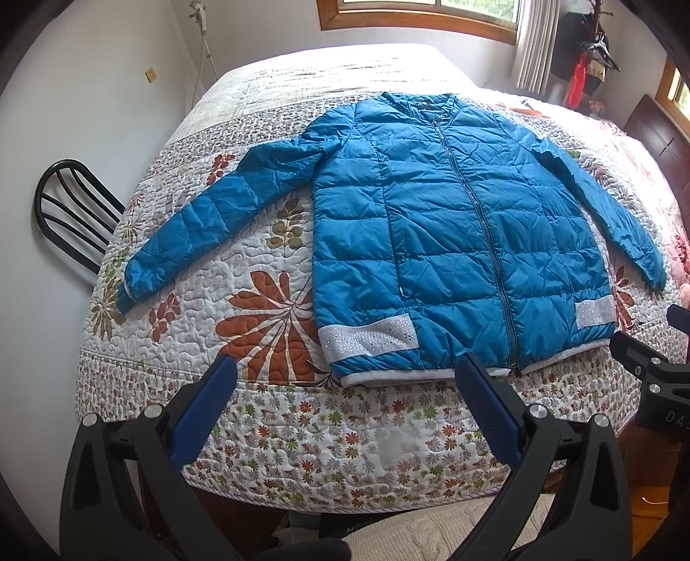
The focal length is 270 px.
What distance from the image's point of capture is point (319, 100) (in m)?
0.548

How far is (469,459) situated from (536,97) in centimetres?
243.9

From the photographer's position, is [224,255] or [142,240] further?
[142,240]

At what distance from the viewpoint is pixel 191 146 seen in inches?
21.33

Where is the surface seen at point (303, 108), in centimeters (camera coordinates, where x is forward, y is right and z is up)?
(53.5, -10.4, 42.4)

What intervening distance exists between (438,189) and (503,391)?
0.326 m

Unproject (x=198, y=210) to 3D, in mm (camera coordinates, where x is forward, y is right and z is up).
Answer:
(396, -258, 127)

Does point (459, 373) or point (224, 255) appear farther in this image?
point (224, 255)

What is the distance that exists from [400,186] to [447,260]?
0.133 m

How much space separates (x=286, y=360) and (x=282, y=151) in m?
0.330

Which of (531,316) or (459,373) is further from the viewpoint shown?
(531,316)

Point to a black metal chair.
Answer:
(73, 212)

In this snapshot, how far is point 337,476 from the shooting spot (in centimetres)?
22.1

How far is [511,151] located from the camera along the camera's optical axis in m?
0.389

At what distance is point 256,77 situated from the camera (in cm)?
73.7

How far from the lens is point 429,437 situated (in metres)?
0.230

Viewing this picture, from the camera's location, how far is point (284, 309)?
31.8 centimetres

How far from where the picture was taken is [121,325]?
33.9 cm

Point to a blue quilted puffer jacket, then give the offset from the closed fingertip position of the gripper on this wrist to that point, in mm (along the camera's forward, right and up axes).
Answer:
(453,241), offset (174, 132, 86)

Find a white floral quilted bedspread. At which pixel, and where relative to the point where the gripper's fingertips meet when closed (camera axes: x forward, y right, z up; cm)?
[258,311], offset (18.9, -11.0, -0.1)
